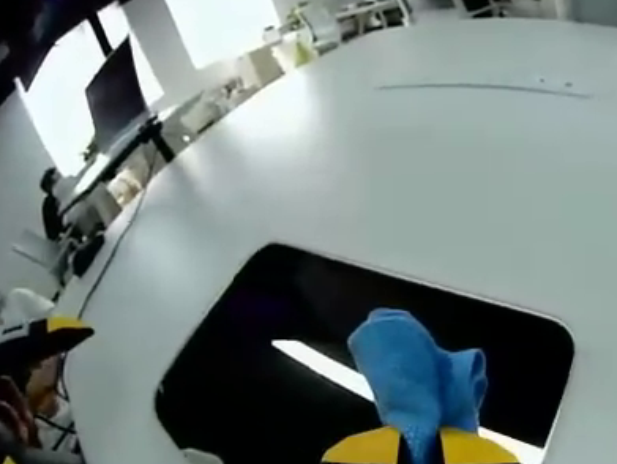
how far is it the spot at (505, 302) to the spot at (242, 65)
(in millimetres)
5183 millimeters.
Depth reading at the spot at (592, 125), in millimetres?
216 millimeters.
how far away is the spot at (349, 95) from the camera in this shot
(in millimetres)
491 millimeters.
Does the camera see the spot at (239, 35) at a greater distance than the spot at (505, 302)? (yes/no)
Yes.
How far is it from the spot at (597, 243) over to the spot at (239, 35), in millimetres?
5676 millimeters.
